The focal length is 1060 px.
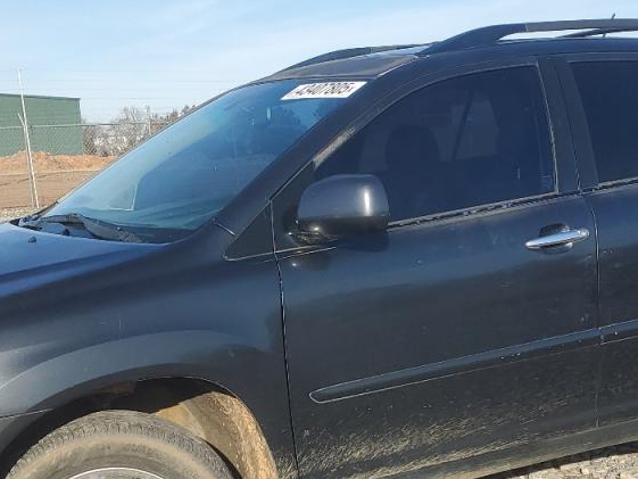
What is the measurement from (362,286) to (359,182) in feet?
1.12

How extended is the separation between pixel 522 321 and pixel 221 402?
1.12 m

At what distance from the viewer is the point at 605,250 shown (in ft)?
12.9

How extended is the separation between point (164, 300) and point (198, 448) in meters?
0.47

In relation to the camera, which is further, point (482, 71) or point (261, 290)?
point (482, 71)

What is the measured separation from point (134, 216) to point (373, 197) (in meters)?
1.01

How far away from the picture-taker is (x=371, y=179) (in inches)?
136

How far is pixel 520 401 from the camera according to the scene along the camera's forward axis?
3.81 meters

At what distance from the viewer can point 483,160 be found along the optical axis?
3912 millimetres

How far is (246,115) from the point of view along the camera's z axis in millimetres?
4313

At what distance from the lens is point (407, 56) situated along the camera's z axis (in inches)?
164

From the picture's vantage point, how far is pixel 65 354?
308 centimetres

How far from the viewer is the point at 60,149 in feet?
177

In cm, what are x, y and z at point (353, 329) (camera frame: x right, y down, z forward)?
(11, 29, 346)

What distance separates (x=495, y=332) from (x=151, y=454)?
1291mm

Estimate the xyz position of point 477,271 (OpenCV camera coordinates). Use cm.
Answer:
(55, 11, 369)

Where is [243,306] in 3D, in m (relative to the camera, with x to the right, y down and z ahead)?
(-0.24, 0.21, 3.34)

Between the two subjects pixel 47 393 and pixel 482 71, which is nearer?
pixel 47 393

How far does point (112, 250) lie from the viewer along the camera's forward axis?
136 inches

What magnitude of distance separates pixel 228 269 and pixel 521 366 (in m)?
1.15
